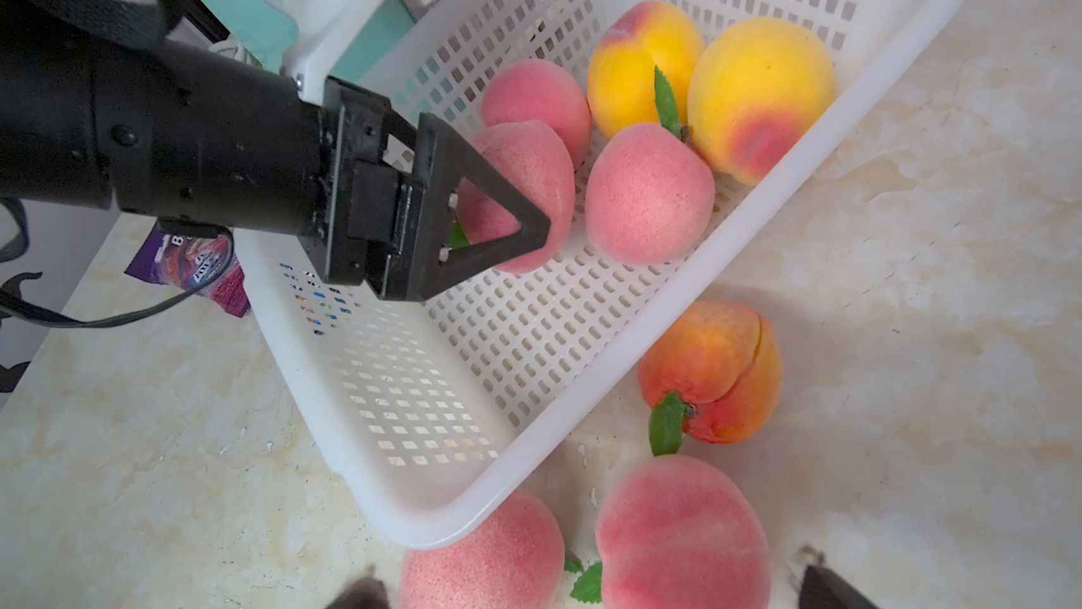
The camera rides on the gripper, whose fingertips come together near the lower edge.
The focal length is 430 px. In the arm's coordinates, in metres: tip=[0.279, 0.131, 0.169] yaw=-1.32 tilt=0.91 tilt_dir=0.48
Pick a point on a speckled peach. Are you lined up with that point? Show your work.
Speckled peach: at (483, 581)
Where the gripper would land if lowered straight down: (655, 580)
Gap right in the image ≈ -0.074 m
Gap up in the image ≈ -0.002 m
Image right, in the arm's axes = (cos(yaw), sin(yaw)) = (cos(-1.32), sin(-1.32)) = (0.248, -0.969)
Image up, in the arm's axes = (-sin(yaw), cos(yaw)) = (0.969, 0.248)
Move = gap right · image right + gap up · image up = -0.074 · (0.248, -0.969) + (-0.002) · (0.969, 0.248) = (-0.020, 0.071) m
New position = tip + move = (0.279, 0.131) + (-0.020, 0.071) = (0.259, 0.202) m
Length of the move = √((-0.020)² + 0.071²) = 0.074 m
Lined up (within 0.02 m)? 0.074 ≥ 0.02, so no
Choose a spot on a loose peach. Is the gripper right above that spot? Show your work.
Loose peach: at (682, 562)
Where the gripper would land if lowered straight down: (655, 580)
Gap right in the image ≈ 0.011 m
Gap up in the image ≈ 0.006 m
Image right, in the arm's axes = (cos(yaw), sin(yaw)) = (cos(-1.32), sin(-1.32)) = (0.248, -0.969)
Image up, in the arm's axes = (-sin(yaw), cos(yaw)) = (0.969, 0.248)
Move = gap right · image right + gap up · image up = 0.011 · (0.248, -0.969) + 0.006 · (0.969, 0.248) = (0.009, -0.009) m
New position = tip + move = (0.279, 0.131) + (0.009, -0.009) = (0.288, 0.122) m
Length of the move = √(0.009² + (-0.009)²) = 0.013 m
Lined up (within 0.02 m)? 0.013 < 0.02, so yes
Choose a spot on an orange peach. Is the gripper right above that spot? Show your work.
Orange peach: at (713, 375)
Where the gripper would land if lowered straight down: (655, 580)
Gap right in the image ≈ 0.030 m
Gap up in the image ≈ 0.082 m
Image right, in the arm's axes = (cos(yaw), sin(yaw)) = (cos(-1.32), sin(-1.32)) = (0.248, -0.969)
Image up, in the arm's axes = (-sin(yaw), cos(yaw)) = (0.969, 0.248)
Move = gap right · image right + gap up · image up = 0.030 · (0.248, -0.969) + 0.082 · (0.969, 0.248) = (0.087, -0.009) m
New position = tip + move = (0.279, 0.131) + (0.087, -0.009) = (0.366, 0.122) m
Length of the move = √(0.087² + (-0.009)²) = 0.087 m
Lined up (within 0.02 m)? 0.087 ≥ 0.02, so no
